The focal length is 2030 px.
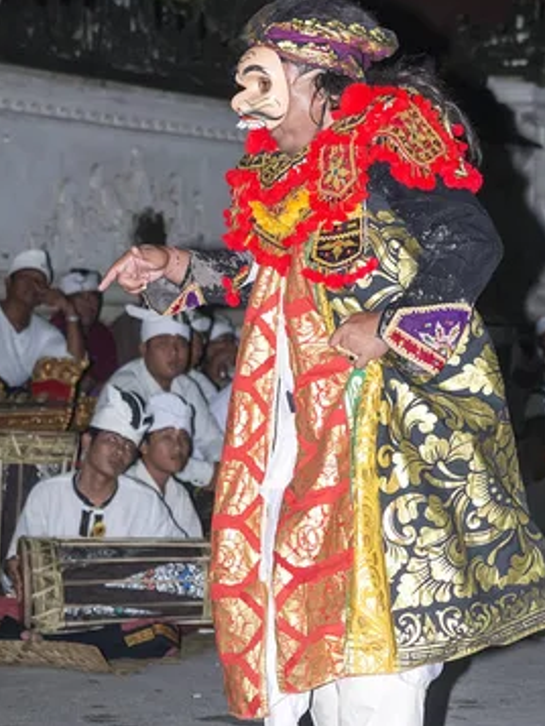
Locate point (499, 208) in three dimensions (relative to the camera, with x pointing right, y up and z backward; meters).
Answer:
(1.60, 1.09, -14.36)

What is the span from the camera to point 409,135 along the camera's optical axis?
13.4 feet

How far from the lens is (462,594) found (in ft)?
13.4

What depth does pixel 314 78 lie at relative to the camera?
4.30m

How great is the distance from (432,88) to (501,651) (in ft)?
12.5

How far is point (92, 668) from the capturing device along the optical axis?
695 centimetres

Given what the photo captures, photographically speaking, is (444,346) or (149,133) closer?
(444,346)

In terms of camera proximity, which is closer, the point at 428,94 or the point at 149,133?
the point at 428,94

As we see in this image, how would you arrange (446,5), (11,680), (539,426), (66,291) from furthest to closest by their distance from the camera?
1. (446,5)
2. (66,291)
3. (539,426)
4. (11,680)

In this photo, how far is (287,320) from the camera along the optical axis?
4.27m

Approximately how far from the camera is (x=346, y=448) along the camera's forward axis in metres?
4.11

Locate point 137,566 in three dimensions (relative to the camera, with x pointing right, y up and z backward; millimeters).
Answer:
(-485, -730, -7306)

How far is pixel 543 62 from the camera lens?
14369 millimetres

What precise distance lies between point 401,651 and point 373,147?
1008mm

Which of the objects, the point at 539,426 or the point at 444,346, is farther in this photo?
the point at 539,426

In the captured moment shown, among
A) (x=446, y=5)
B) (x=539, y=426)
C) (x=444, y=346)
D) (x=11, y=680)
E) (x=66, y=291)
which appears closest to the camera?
(x=444, y=346)

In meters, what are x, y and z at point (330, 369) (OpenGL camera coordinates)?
(0.12, -0.01, -4.17)

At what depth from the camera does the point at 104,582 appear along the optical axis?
284 inches

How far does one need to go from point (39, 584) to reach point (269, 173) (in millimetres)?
3115

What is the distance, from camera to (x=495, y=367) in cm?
429

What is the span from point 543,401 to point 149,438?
2.76 meters

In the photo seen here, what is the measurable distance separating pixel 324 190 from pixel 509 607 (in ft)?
3.09

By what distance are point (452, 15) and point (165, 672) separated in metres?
13.2
